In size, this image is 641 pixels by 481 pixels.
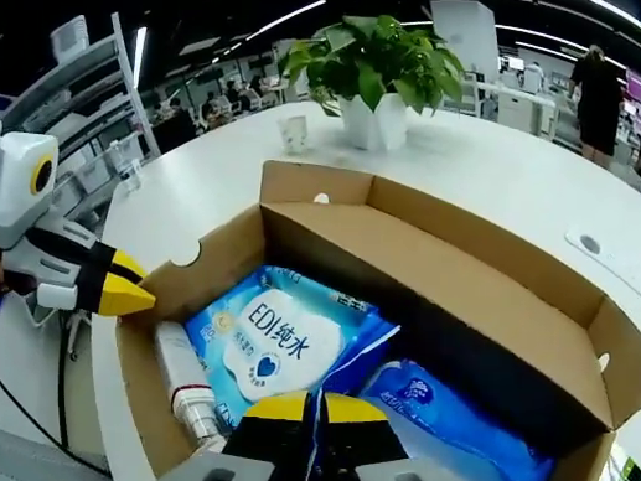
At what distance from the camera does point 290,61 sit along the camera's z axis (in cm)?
43.3

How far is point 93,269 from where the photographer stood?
13.4 centimetres

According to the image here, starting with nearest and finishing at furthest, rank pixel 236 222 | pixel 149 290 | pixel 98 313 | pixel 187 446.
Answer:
pixel 187 446 < pixel 98 313 < pixel 149 290 < pixel 236 222

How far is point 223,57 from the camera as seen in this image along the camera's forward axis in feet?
15.345

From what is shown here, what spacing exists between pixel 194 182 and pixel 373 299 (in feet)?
2.000

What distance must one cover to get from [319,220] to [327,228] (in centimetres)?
2.0

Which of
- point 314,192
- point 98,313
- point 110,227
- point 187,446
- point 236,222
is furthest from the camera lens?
point 110,227

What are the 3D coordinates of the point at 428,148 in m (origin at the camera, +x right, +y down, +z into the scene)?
(0.237, -0.209, 0.522)

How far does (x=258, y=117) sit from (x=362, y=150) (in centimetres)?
98.8

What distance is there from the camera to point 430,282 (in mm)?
136

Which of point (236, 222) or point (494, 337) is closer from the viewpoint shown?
point (494, 337)

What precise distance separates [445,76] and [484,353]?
49.6 cm

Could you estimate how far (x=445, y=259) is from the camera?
0.192m

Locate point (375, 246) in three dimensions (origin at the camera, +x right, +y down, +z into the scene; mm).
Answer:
(36, 3, 173)

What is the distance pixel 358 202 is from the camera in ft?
1.030

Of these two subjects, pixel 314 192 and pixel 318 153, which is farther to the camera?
pixel 318 153

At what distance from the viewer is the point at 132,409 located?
87 mm

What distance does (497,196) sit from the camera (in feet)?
1.116

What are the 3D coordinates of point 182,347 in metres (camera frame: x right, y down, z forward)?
(-0.104, 0.079, 0.166)

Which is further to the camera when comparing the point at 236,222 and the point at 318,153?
the point at 318,153

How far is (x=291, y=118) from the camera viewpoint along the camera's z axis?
1.906 ft

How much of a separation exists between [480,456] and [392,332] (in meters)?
0.082

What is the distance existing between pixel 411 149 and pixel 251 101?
539.3 centimetres
